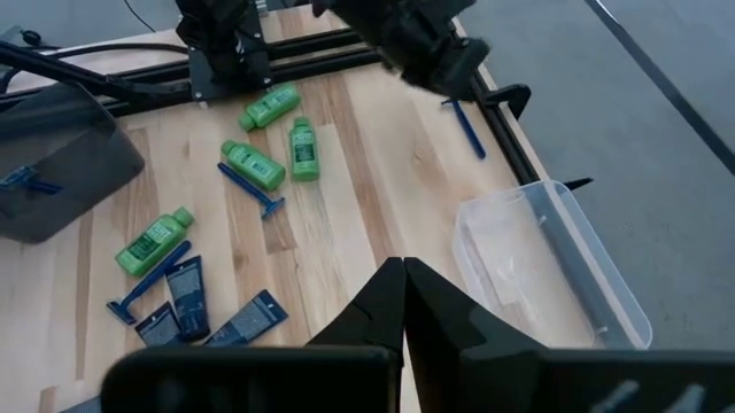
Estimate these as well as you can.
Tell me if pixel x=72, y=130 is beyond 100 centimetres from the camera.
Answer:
no
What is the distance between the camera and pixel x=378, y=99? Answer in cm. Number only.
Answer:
60
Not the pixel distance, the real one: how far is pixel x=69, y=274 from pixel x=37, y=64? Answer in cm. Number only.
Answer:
27
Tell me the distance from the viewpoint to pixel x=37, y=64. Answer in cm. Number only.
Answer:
48
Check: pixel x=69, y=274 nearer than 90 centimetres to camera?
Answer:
yes
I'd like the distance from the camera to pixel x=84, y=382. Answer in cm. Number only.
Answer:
41
